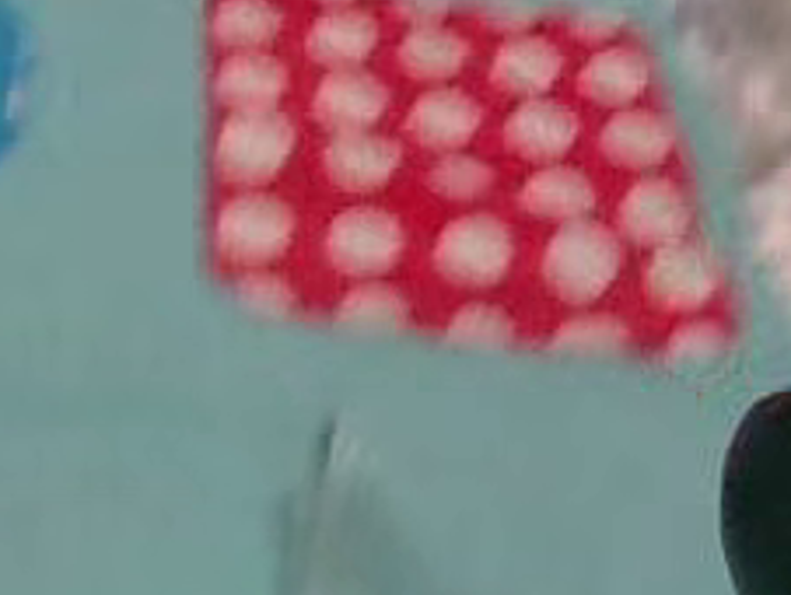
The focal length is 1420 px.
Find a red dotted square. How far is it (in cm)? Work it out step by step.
Location: (453, 169)
Opposite edges: (213, 126), (694, 198)
Apparent size = sqrt((694 - 213)**2 + (198 - 126)**2) = 486 px
Real size ~ 13.2 cm
Depth = focal length * real size / apparent size = 1420 * 13.2 / 486 = 38.6 cm
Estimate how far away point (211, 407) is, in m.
0.30
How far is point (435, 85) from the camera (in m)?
0.39
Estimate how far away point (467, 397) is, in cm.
31.6
